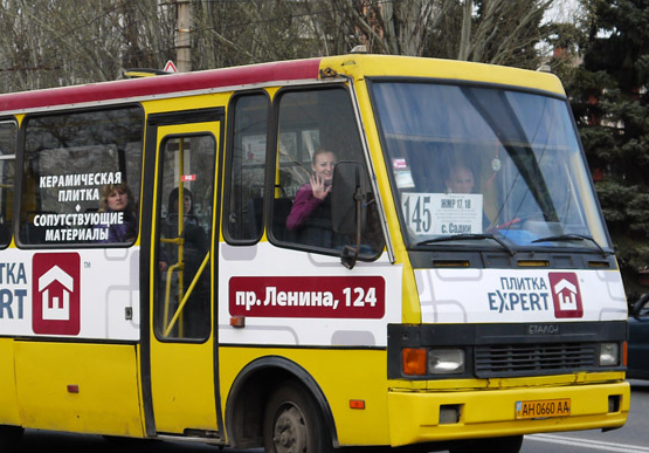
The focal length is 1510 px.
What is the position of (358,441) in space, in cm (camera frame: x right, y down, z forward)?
(20, 127, 893)

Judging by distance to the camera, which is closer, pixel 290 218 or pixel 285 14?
pixel 290 218

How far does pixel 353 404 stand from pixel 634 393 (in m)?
9.29

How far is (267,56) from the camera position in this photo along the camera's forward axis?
34.6m

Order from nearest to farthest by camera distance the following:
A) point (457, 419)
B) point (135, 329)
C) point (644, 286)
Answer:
point (457, 419), point (135, 329), point (644, 286)

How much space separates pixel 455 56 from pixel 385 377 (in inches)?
914

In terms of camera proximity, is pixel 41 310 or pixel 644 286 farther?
pixel 644 286

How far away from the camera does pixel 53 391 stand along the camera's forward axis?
11084 mm

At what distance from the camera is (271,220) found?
9.55 metres

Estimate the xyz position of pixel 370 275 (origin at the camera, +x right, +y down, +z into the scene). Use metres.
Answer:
(0.27, 0.29, 8.95)

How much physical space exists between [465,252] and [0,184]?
4.35 metres

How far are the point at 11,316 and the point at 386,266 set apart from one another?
150 inches

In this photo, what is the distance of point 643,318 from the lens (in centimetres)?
1737

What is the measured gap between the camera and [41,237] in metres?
11.4

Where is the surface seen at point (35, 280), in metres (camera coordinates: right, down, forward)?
(-2.17, 0.40, 11.29)

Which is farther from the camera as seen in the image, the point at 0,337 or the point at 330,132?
the point at 0,337

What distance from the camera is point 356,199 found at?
8.90 meters

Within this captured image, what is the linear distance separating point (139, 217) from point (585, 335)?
315 centimetres

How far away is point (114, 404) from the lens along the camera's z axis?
10.5m

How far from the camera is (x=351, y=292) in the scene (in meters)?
9.03

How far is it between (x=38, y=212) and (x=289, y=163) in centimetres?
275

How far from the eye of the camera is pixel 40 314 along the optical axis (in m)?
11.2

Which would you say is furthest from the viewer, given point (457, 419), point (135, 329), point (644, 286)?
point (644, 286)
